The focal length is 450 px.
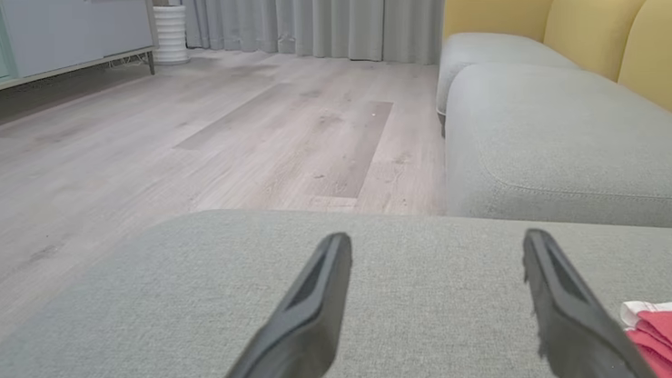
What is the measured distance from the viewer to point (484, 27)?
2.739 meters

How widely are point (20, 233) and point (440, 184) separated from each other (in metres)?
1.141

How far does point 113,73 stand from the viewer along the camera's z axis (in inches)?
122.48

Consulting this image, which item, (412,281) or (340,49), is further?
(340,49)

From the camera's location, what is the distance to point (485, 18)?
2.717 m

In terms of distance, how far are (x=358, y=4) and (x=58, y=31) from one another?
2174 millimetres

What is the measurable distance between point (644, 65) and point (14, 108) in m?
2.623

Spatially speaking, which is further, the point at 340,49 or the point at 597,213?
the point at 340,49

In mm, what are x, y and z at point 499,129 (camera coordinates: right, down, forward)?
(314, -117, 824)

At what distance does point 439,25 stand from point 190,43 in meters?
2.133

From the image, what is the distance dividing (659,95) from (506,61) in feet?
2.025

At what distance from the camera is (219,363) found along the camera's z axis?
0.293m

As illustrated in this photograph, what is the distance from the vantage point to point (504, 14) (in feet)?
8.730

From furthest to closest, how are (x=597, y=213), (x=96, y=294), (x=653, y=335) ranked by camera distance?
(x=597, y=213), (x=96, y=294), (x=653, y=335)

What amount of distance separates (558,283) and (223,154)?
1.714 m

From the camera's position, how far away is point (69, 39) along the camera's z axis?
235.6 centimetres

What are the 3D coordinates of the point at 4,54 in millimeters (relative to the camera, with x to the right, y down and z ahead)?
(-1298, -535, 2044)

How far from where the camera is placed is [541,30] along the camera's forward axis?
261.0cm

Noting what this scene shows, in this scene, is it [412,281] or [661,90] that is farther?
[661,90]

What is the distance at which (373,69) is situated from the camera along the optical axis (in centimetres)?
343.3

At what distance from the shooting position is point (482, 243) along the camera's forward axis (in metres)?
0.406

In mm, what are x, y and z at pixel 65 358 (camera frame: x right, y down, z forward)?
(-173, 111, 321)

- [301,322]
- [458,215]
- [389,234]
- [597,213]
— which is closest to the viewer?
[301,322]
